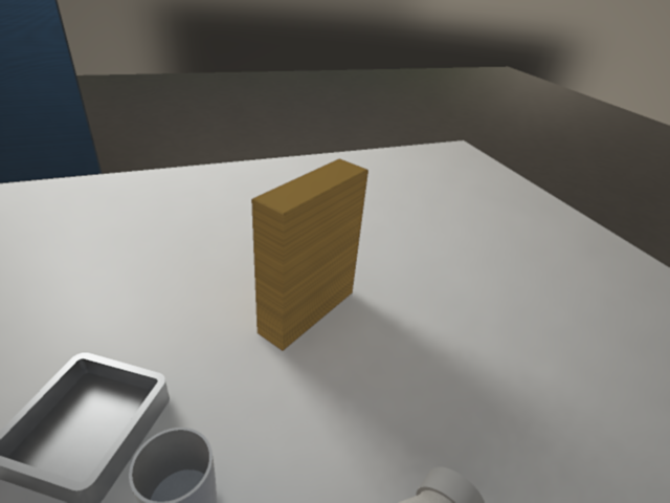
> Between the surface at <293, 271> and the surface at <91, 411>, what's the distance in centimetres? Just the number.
14.6
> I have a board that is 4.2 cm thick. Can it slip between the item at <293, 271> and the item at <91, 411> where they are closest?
yes
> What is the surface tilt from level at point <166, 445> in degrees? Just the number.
89
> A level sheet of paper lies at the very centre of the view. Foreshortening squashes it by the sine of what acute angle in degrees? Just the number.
35
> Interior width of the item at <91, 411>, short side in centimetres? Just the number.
5.6
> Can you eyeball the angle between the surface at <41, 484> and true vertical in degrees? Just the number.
1
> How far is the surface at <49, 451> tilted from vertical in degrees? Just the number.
90
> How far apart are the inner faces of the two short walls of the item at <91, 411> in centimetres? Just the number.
6.5
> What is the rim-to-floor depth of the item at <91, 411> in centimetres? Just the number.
1.4
